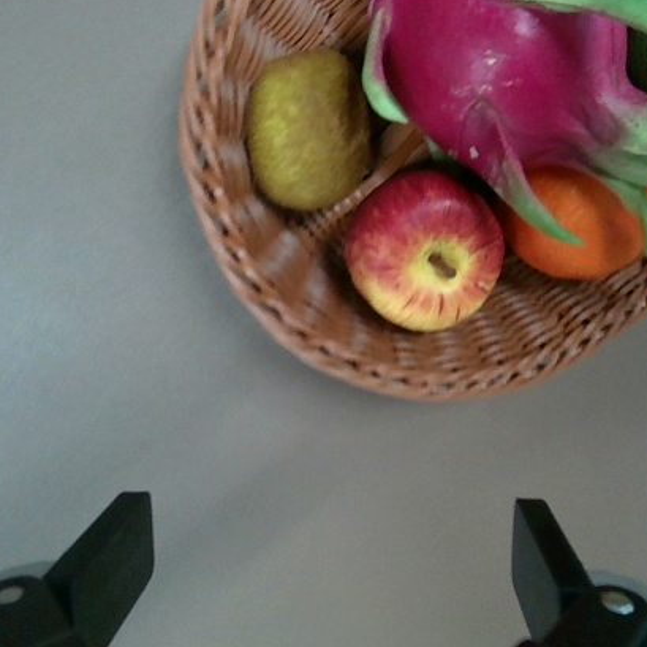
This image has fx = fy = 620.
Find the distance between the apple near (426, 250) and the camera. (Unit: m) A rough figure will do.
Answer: approximately 0.26 m
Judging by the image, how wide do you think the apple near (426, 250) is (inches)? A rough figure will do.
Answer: approximately 3 in
